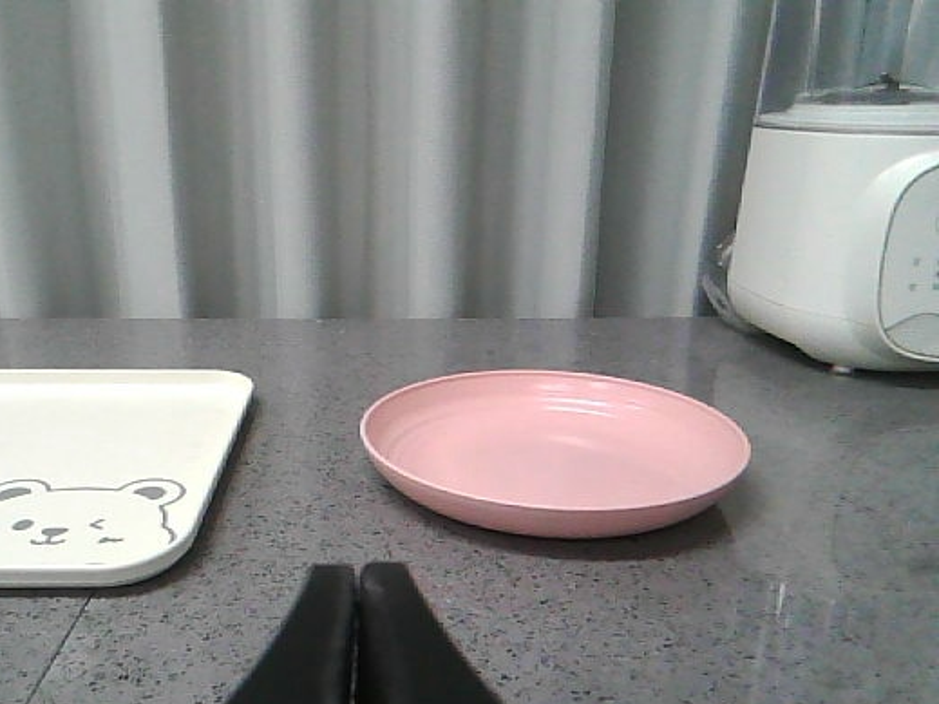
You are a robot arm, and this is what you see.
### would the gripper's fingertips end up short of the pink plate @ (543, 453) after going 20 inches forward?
No.

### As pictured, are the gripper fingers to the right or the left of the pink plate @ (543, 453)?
Left.

